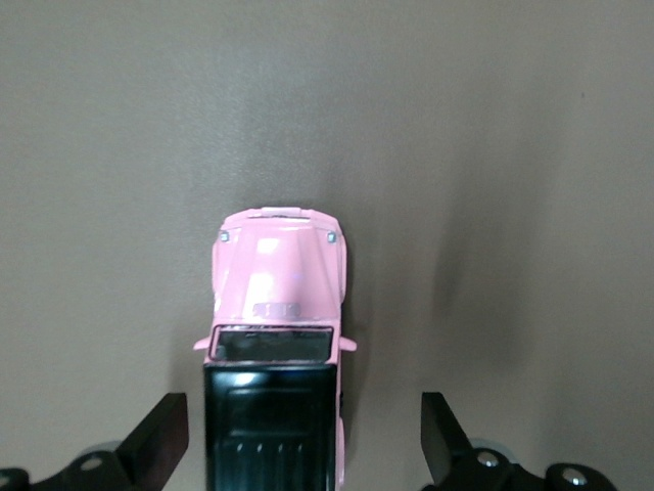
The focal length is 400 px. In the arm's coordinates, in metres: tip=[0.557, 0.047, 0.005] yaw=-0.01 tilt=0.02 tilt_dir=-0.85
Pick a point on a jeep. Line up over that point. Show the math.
Jeep: at (276, 348)
Spot straight below the gripper: (305, 399)
Error right in the picture ~ -0.008 m
Error up in the picture ~ 0.032 m
Picture right, in the arm's axes = (cos(yaw), sin(yaw)) = (cos(-0.01), sin(-0.01)) = (1.000, -0.010)
Picture up, in the arm's axes = (-sin(yaw), cos(yaw)) = (0.010, 1.000)
Move = error right * picture right + error up * picture up = -0.008 * (1.000, -0.010) + 0.032 * (0.010, 1.000) = (-0.008, 0.032) m
Target = tip + move = (0.557, 0.047) + (-0.008, 0.032) = (0.549, 0.079) m
Length of the move = sqrt((-0.008)**2 + 0.032**2) = 0.033 m
Lined up already (within 0.02 m)? 0.033 >= 0.02, so no
